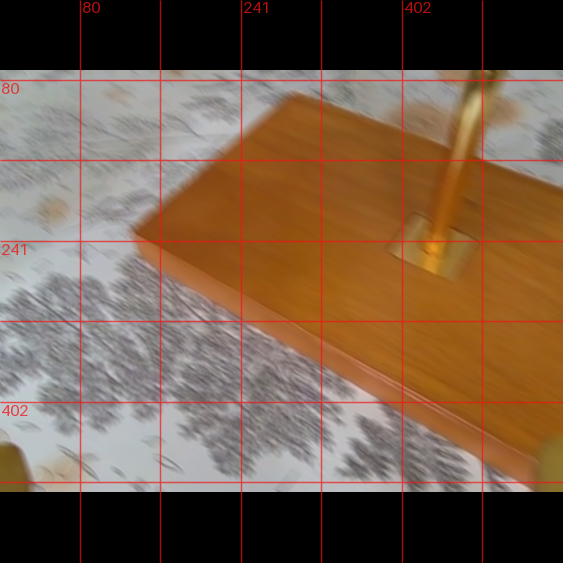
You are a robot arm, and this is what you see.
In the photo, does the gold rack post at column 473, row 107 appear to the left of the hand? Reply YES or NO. NO
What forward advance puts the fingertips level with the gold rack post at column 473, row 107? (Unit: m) 0.085
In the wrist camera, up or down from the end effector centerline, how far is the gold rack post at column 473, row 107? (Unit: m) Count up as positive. +0.053
